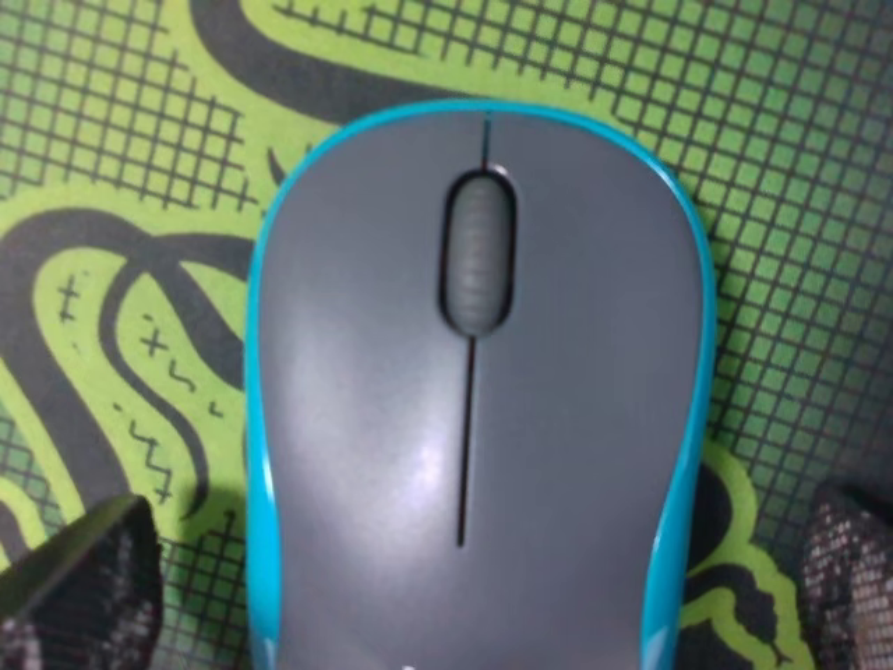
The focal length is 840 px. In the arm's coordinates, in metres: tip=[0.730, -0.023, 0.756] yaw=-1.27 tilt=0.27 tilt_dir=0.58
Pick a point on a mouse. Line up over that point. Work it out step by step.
Mouse: pixel (475, 404)
Spot straight below the gripper: (476, 556)
Error right in the picture: about 0.001 m
Error up in the picture: about 0.026 m
Picture right, in the arm's axes = (cos(yaw), sin(yaw)) = (cos(-1.27), sin(-1.27)) = (0.296, -0.955)
Picture up, in the arm's axes = (-sin(yaw), cos(yaw)) = (0.955, 0.296)
Move = error right * picture right + error up * picture up = 0.001 * (0.296, -0.955) + 0.026 * (0.955, 0.296) = (0.025, 0.007) m
Target = tip + move = (0.730, -0.023) + (0.025, 0.007) = (0.755, -0.016) m
Length of the move = sqrt(0.025^2 + 0.007^2) = 0.026 m
Lined up to begin with (within 0.02 m)? 0.026 >= 0.02, so no
